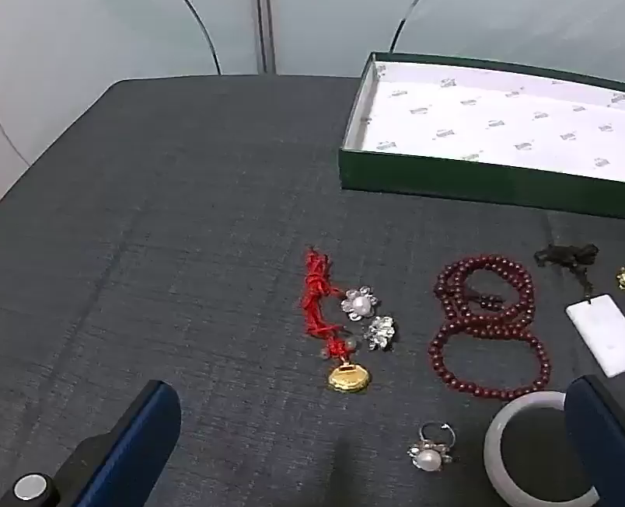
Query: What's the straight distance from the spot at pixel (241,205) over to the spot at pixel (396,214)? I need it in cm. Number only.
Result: 11.7
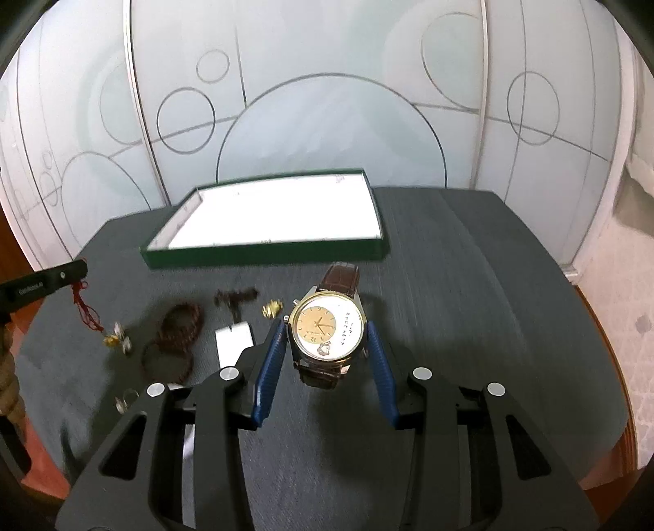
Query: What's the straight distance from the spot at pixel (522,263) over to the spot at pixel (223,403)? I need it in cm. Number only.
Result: 36.4
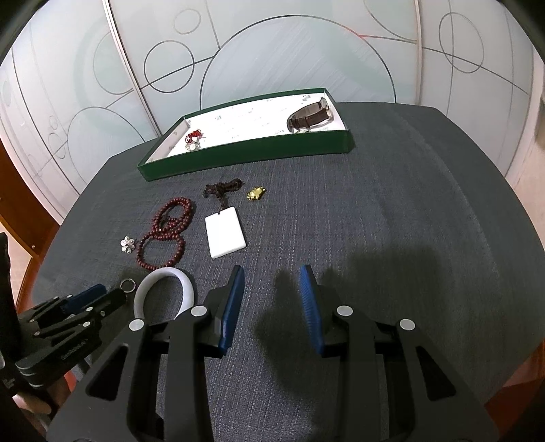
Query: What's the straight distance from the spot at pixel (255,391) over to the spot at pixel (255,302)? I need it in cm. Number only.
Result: 7.1
